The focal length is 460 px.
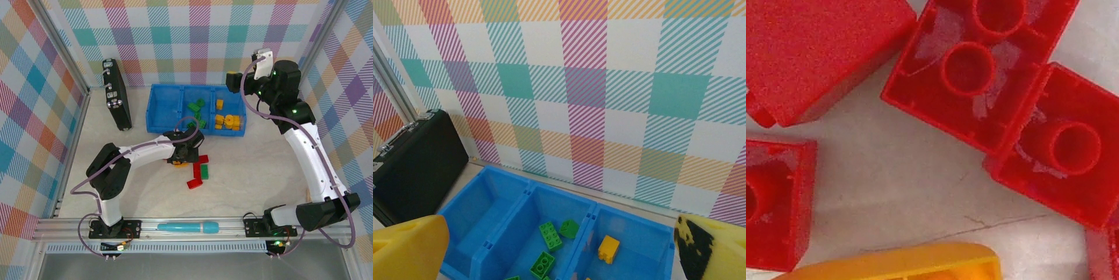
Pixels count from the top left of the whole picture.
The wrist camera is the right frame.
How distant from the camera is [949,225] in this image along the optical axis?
13.4cm

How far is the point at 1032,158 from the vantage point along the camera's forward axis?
0.121 m

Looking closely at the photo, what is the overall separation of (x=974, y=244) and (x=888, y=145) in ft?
0.122

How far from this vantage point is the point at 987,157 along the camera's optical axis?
0.123 metres

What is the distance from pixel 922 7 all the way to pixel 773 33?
0.150 ft

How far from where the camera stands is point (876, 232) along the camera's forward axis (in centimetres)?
13.4

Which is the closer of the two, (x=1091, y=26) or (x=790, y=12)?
(x=790, y=12)

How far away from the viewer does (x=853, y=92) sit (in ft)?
0.424

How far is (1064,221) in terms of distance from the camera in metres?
0.135

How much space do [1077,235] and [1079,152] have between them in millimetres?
34

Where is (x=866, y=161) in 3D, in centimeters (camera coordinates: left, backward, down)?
(1.9, -13.2, 0.6)

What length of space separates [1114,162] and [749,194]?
9.6 centimetres

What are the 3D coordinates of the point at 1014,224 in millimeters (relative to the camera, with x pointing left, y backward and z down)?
(-25, -135, 25)

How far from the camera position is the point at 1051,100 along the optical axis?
4.52 inches

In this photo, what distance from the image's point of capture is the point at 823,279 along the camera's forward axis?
11.7 centimetres

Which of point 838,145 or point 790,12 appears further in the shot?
point 838,145
